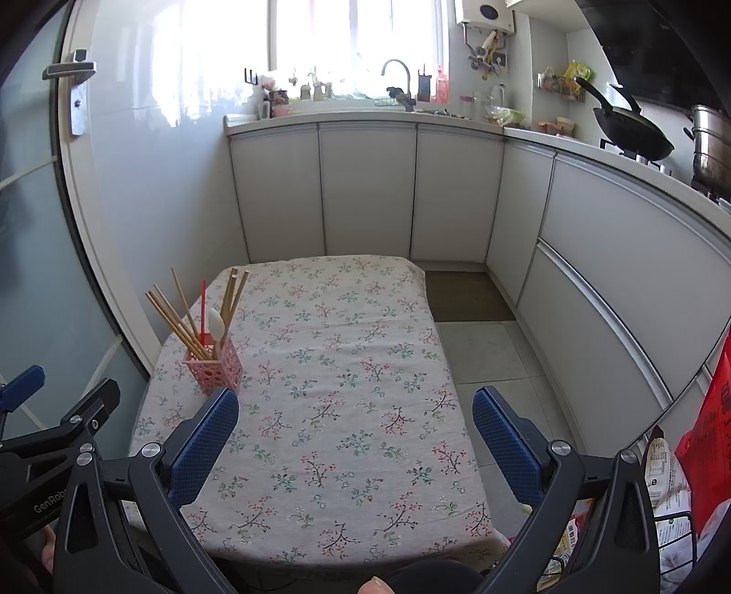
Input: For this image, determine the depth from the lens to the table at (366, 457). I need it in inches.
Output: 15.2 in
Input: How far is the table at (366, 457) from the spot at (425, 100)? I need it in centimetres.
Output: 177.1 cm
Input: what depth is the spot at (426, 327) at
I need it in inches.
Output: 24.2 in
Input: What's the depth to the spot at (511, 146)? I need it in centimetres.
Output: 91.6 cm
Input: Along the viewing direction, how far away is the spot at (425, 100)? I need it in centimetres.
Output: 129.6 cm
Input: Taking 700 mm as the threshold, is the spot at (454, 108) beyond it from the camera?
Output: yes
